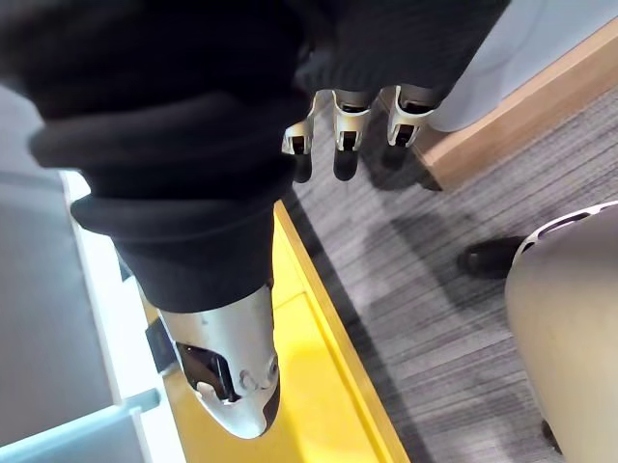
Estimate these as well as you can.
Query: Work out how far the spot at pixel x=335, y=356 is from the camera's viewpoint.
Result: approx. 473 millimetres
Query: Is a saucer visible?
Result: no
Query: Give the pixel coordinates of a grey floor.
Result: x=435, y=318
Query: what depth is the spot at pixel x=179, y=351 at
Result: approx. 69 millimetres
